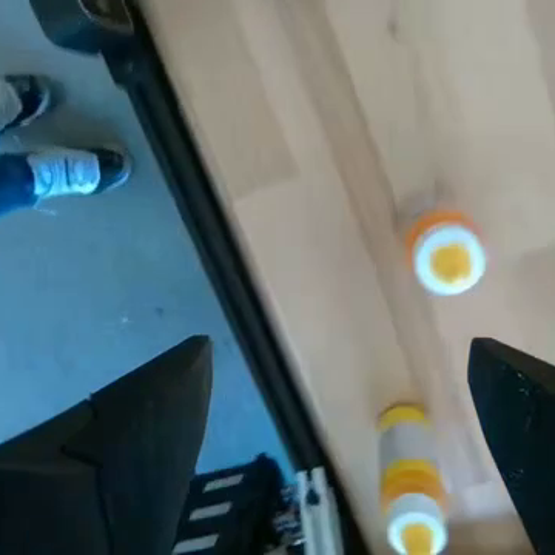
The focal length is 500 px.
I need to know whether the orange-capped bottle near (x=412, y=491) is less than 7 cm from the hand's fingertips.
nope
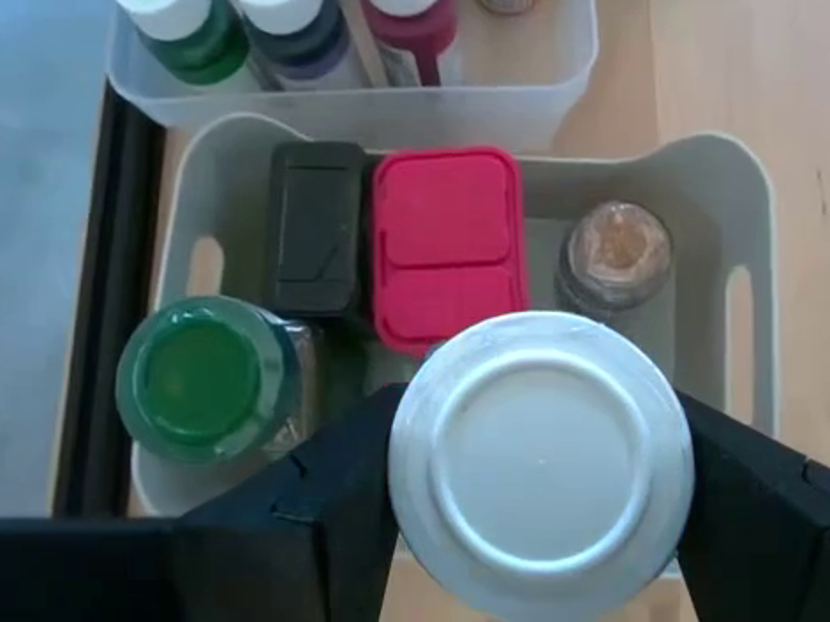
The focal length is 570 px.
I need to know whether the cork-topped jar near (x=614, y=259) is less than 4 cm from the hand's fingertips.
nope
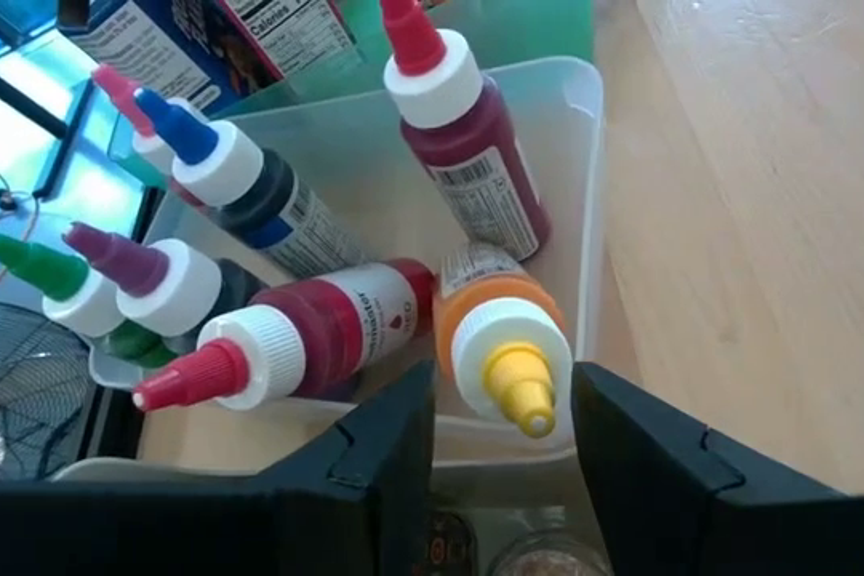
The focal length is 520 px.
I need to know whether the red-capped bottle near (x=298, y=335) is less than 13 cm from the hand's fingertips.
yep
